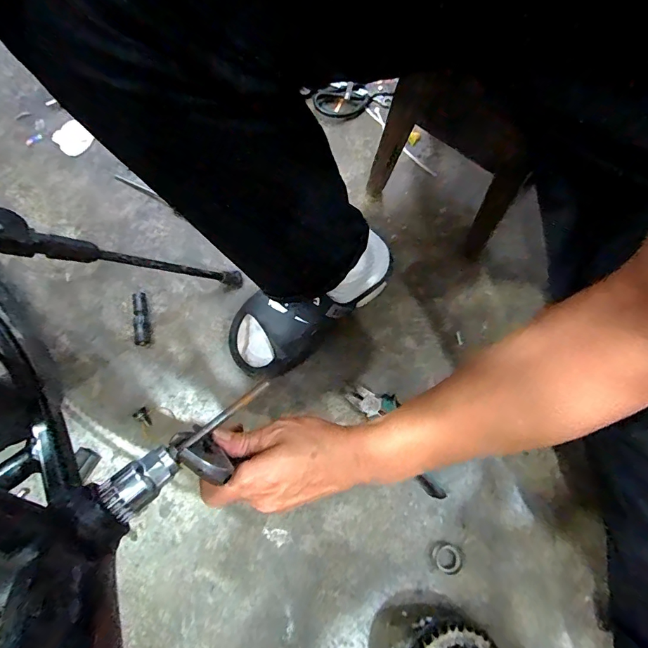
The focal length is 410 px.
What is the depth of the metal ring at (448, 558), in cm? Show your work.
Opposite edges: (447, 542), (447, 574)
Actual span ≈ 4.1 cm
Apparent span = 574 - 542 = 32 px
Depth = focal length * actual span / apparent span = 410 * 4.1 / 32 = 52.5 cm
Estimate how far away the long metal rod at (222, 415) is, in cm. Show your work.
Opposite edges: (177, 451), (270, 380)
Actual span ≈ 8.9 cm
Apparent span = sqrt((270 - 177)^2 + (451 - 380)^2) = 117 px
Depth = focal length * actual span / apparent span = 410 * 8.9 / 117 = 31.2 cm
